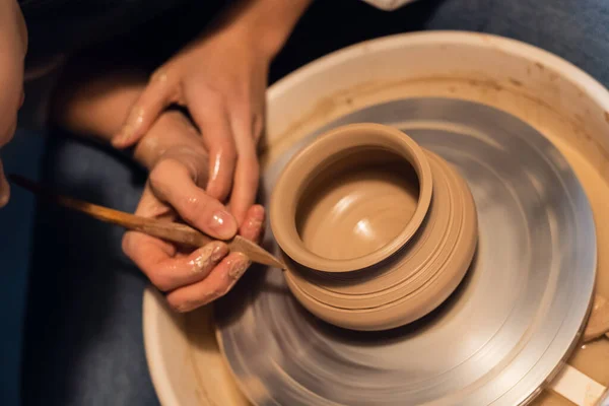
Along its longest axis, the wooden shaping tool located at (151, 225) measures 8.8 inches.
